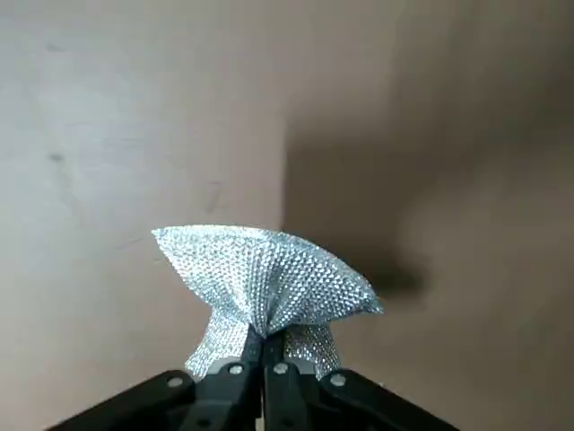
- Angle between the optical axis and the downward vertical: 33°
